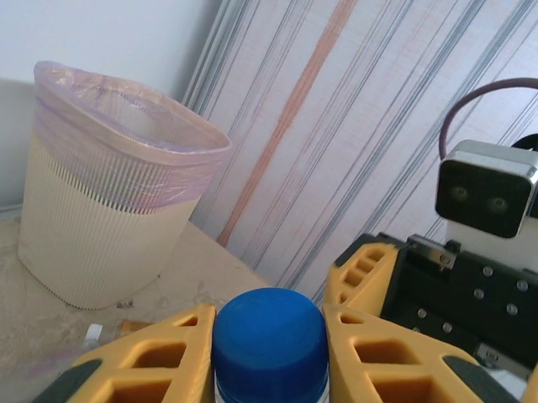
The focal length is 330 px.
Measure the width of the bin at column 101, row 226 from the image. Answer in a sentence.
From the image, the width of the bin at column 101, row 226 is estimated at 25.4 centimetres.
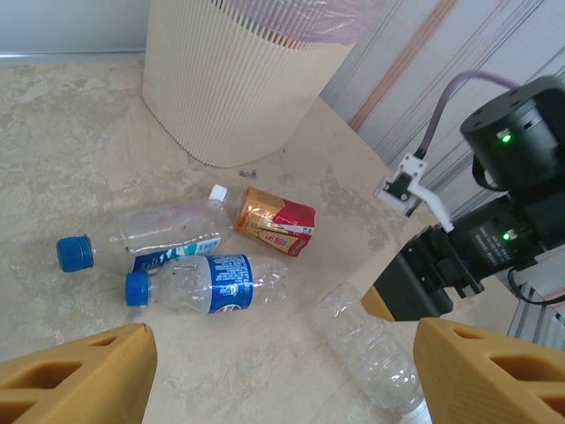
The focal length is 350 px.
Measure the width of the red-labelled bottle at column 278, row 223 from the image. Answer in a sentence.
From the image, the width of the red-labelled bottle at column 278, row 223 is estimated at 5.6 centimetres.
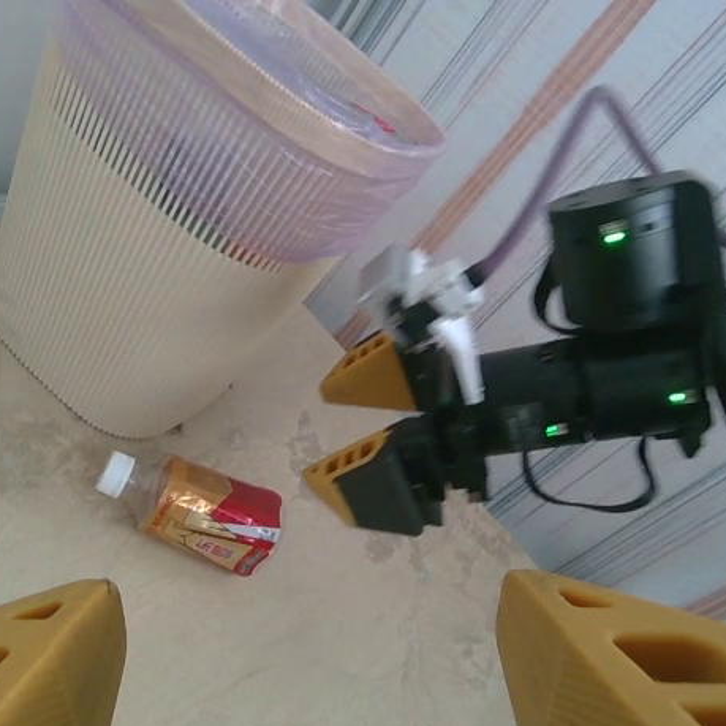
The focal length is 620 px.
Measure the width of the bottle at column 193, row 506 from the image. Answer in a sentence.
From the image, the width of the bottle at column 193, row 506 is estimated at 5.9 centimetres.
